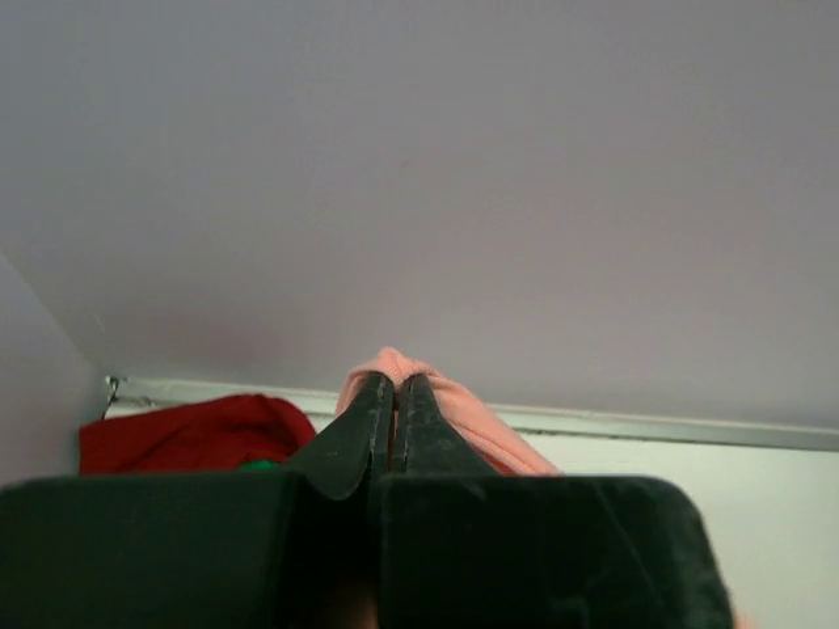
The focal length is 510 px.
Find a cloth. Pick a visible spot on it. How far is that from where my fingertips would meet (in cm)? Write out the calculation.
Where the fingertips would meet: pixel (403, 378), depth ~ 14.9 cm
Cloth: pixel (223, 433), depth ~ 57.3 cm
Ahead = object depth - fingertip depth = 57.3 - 14.9 = 42.4 cm
Right of the fingertips ~ -21.8 cm
Down from the fingertips ~ 10.8 cm
Distance = sqrt(ahead**2 + right**2 + down**2) = sqrt(42.4**2 + (-21.8)**2 + 10.8**2) = 48.9 cm
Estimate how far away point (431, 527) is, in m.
0.03
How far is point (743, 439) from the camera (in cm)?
69.2
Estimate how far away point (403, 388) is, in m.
0.12
